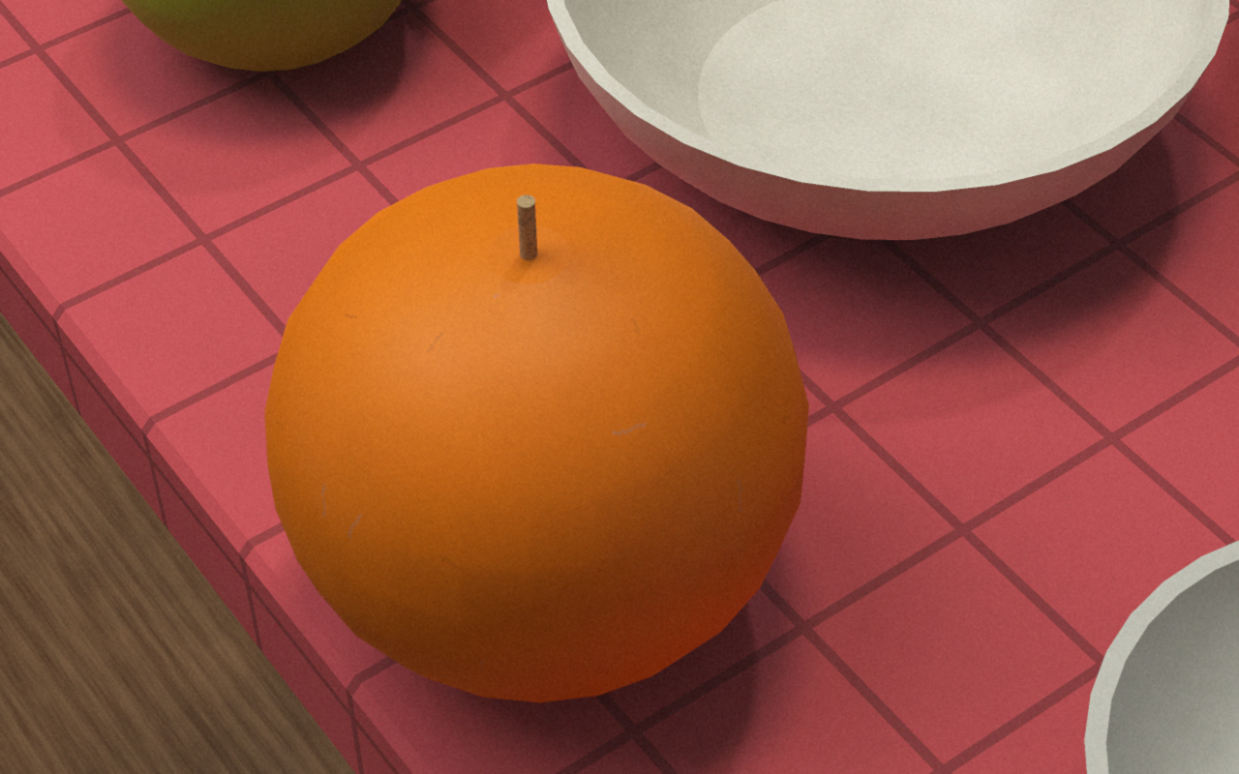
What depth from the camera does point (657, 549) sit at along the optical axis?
33.4cm

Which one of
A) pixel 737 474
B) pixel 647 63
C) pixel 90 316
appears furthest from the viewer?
pixel 647 63

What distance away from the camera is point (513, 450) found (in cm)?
32.7

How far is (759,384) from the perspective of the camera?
1.126ft

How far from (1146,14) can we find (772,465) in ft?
0.525

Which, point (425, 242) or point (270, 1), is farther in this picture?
point (270, 1)

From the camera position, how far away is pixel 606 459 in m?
0.328

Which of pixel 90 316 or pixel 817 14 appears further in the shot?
pixel 817 14

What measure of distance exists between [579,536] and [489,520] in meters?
0.012

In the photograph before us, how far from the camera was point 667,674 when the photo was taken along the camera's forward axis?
382 mm

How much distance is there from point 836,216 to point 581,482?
0.102 metres

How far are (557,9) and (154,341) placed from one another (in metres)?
0.093

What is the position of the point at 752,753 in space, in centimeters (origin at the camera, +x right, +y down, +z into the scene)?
(2.0, 5.6, 37.2)

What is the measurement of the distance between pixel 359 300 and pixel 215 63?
138mm

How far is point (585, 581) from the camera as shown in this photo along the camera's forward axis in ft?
1.091

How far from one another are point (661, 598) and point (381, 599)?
3.9 centimetres

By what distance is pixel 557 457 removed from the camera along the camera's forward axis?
32.7cm

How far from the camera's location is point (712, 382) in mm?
336

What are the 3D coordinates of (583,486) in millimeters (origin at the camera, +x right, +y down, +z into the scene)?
(-5, 13, 328)

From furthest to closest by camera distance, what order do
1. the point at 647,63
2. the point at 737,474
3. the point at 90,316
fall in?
the point at 647,63, the point at 90,316, the point at 737,474

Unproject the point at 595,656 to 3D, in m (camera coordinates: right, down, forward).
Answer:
(-0.003, 0.038, 0.343)

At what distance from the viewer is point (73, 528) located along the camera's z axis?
154.9cm
